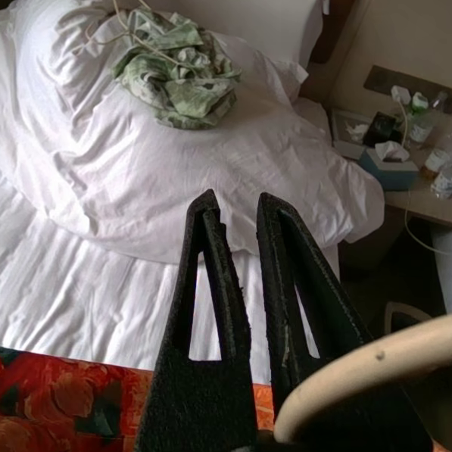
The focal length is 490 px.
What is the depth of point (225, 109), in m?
1.026
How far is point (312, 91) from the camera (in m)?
1.799
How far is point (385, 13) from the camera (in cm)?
156.7
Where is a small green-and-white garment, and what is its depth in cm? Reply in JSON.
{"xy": [186, 88], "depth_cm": 97.9}
